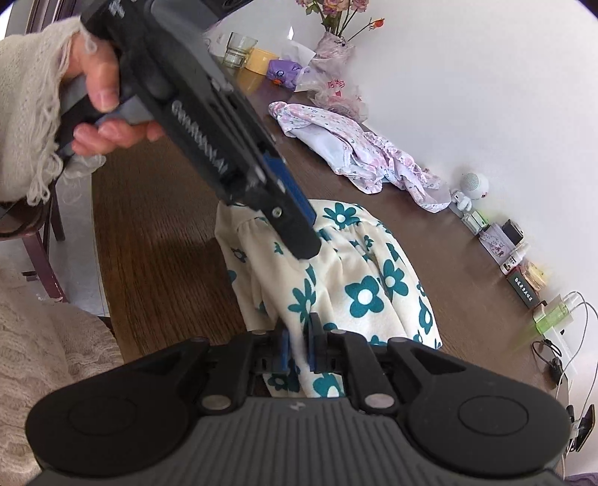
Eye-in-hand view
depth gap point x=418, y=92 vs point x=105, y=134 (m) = 0.581
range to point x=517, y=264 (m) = 0.534
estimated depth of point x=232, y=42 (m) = 0.640
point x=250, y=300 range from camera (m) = 0.161
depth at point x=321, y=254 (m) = 0.174
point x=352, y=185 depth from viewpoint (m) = 0.398
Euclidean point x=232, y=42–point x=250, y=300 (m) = 0.830
